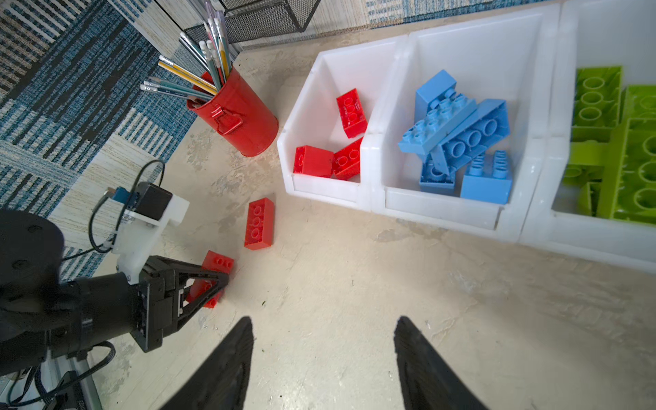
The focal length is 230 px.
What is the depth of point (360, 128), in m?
0.312
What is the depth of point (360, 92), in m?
0.335
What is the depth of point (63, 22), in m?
0.439
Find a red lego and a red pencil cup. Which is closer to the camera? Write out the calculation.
Red lego: at (258, 240), depth ≈ 31.3 cm
Red pencil cup: at (235, 113), depth ≈ 35.1 cm
Depths: 31.3 < 35.1
Answer: red lego
